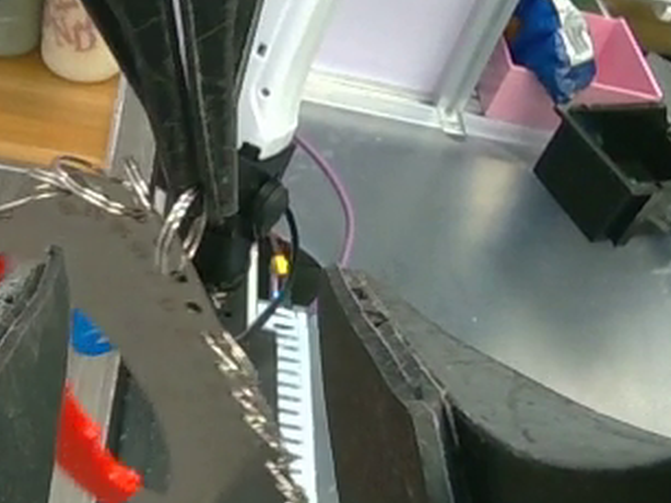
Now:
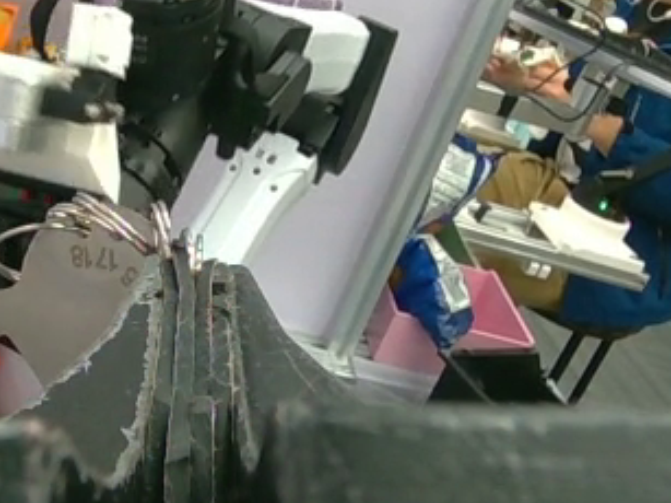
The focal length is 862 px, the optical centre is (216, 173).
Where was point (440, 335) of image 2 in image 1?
[558, 90]
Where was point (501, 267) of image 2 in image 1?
[632, 14]
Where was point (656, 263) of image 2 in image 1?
out of view
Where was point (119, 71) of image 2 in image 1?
out of view
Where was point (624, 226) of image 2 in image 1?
out of view
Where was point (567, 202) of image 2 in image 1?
out of view
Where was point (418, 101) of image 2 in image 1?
out of view
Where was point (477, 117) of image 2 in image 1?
out of view
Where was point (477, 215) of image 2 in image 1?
out of view
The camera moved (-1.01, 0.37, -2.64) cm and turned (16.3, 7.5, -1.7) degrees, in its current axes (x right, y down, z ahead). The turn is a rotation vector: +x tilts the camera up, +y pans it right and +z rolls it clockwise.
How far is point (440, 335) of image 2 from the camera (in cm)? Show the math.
Same point in image 1: (558, 90)
Lens distortion: small
With the camera's turn undone = (558, 90) rotated by (-16.3, -7.5, 1.7) degrees = (435, 344)
Parallax in y = 344 − 335 = 9 px, too small to triangulate
Estimated depth ≈ 93.3 cm
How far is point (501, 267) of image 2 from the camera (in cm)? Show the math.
Same point in image 1: (632, 14)
Lens distortion: small
With the camera's turn undone = (632, 14) rotated by (-16.3, -7.5, 1.7) degrees = (498, 273)
Parallax in y = 273 − 267 = 6 px, too small to triangulate
Estimated depth ≈ 143.2 cm
